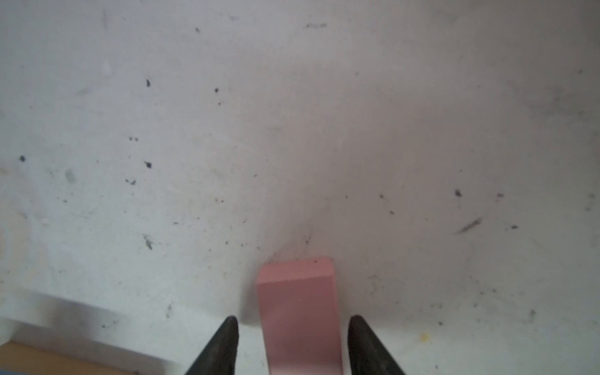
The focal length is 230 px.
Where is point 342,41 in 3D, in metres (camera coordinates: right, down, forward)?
(0.015, -0.049, 0.086)

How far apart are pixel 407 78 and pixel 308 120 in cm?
3.9

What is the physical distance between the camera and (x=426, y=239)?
0.10 metres

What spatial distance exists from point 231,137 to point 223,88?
0.67 inches

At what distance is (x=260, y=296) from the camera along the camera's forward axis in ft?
0.27

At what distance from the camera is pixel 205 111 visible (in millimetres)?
87

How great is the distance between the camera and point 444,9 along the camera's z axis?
8.6 centimetres

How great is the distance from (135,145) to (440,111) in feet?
0.39

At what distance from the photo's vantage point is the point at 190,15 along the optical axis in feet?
0.27

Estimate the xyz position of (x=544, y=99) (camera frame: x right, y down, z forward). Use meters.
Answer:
(0.091, -0.031, 0.090)

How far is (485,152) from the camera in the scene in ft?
0.30

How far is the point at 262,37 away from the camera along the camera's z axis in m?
0.09

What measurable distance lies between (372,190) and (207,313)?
8.7 centimetres

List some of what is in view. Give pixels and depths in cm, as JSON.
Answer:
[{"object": "pink brick", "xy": [300, 318], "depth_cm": 8.3}]

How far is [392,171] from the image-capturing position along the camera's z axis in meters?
0.09
